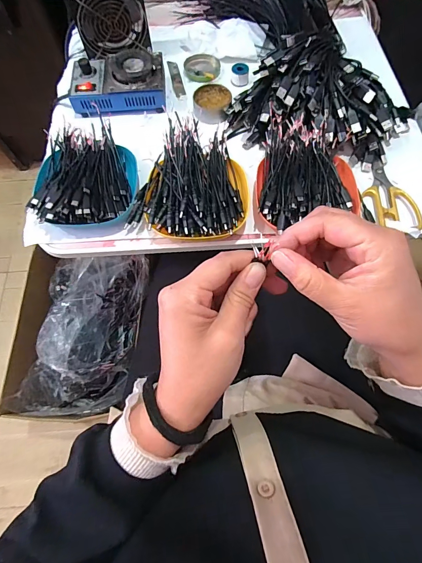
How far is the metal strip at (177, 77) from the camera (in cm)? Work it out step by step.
Endpoints: (170, 61), (181, 98)
Real size ~ 7.0 cm
Size in the image = sqrt((181 - 170)**2 + (98 - 61)**2) = 39 px
Focal length ~ 330 px
Distance = focal length * real size / size in the image = 330 * 7.0 / 39 = 59.2 cm
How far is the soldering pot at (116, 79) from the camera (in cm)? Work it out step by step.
Endpoints: (67, 96), (165, 88)
Real size ~ 16.3 cm
Size in the image = sqrt((165 - 67)**2 + (96 - 88)**2) = 98 px
Distance = focal length * real size / size in the image = 330 * 16.3 / 98 = 54.9 cm
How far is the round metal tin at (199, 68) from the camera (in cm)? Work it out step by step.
Endpoints: (183, 68), (220, 68)
Real size ~ 6.8 cm
Size in the image = 220 - 183 = 37 px
Distance = focal length * real size / size in the image = 330 * 6.8 / 37 = 60.6 cm
